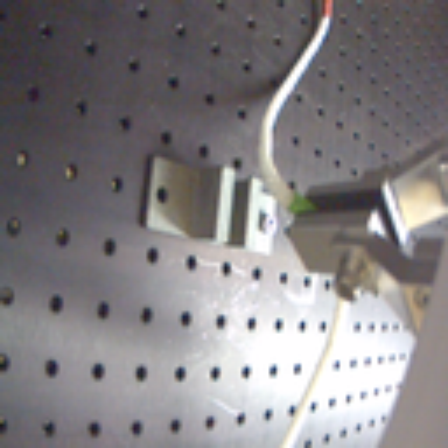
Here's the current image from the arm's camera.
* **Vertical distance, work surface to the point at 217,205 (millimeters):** 28
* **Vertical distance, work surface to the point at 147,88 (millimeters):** 0
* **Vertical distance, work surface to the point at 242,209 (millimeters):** 22
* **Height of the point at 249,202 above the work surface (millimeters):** 28
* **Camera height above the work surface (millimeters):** 185
